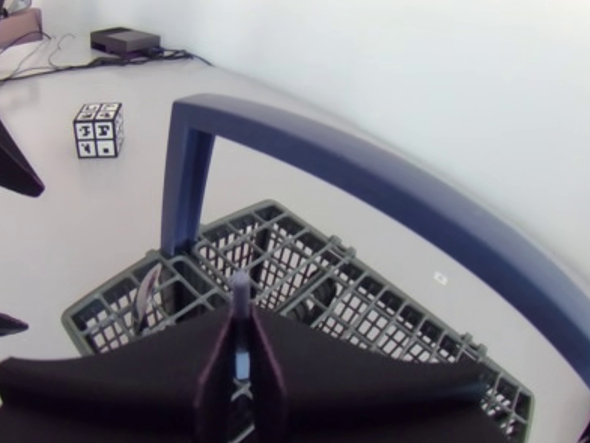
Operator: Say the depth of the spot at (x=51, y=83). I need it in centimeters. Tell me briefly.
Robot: The camera is 59.7 centimeters from the spot at (x=51, y=83).
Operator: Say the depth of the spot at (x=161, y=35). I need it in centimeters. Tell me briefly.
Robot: The camera is 87.4 centimeters from the spot at (x=161, y=35).
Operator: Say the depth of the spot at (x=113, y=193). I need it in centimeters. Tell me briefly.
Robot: The camera is 36.7 centimeters from the spot at (x=113, y=193).
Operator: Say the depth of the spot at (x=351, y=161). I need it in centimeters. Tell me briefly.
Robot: The camera is 8.3 centimeters from the spot at (x=351, y=161).
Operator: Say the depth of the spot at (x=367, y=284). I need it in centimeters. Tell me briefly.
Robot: The camera is 19.0 centimeters from the spot at (x=367, y=284).
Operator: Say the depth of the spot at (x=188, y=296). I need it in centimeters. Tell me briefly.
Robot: The camera is 15.4 centimeters from the spot at (x=188, y=296).
